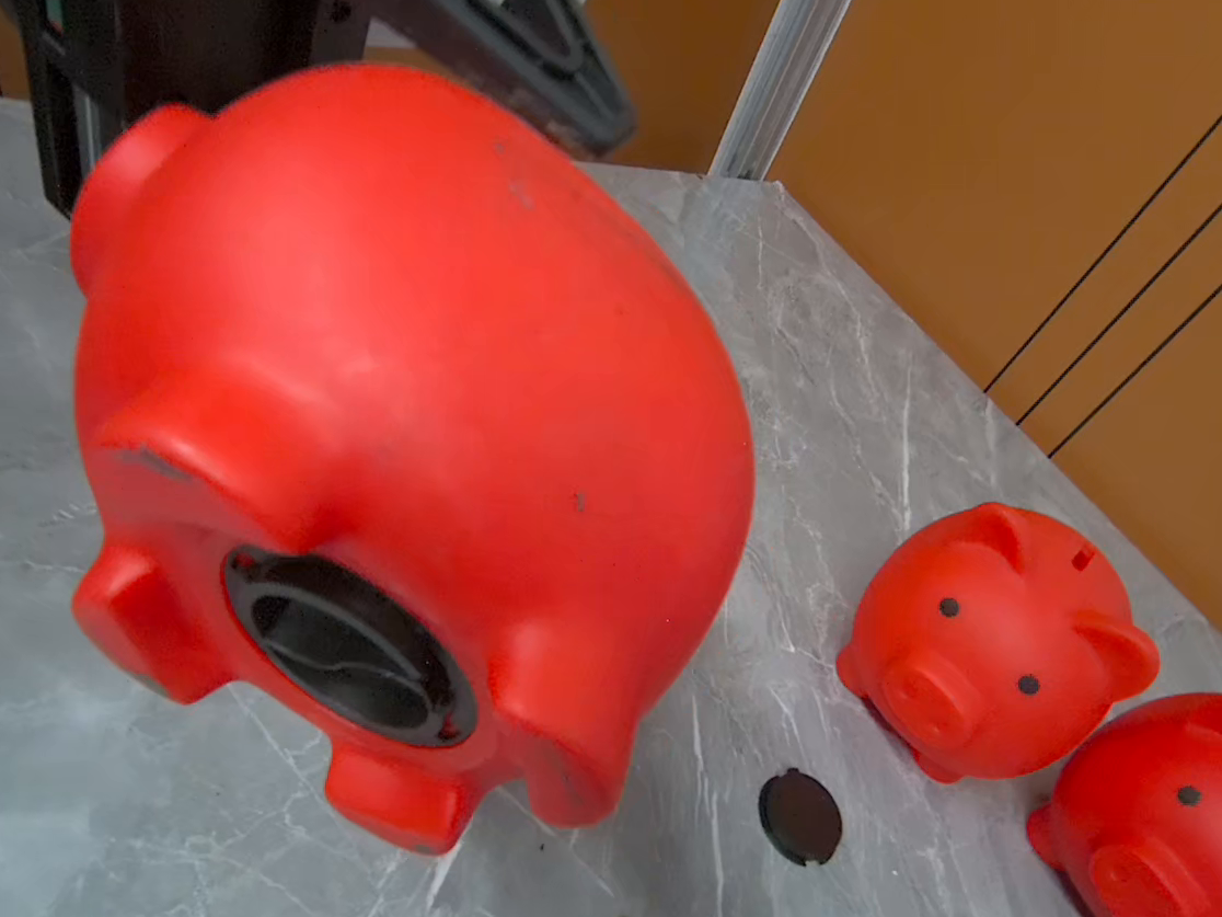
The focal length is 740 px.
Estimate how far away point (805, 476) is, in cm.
45.1
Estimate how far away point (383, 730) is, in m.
0.115
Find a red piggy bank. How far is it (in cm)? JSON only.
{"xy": [412, 424], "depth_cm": 8.5}
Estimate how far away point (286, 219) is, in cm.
8.5
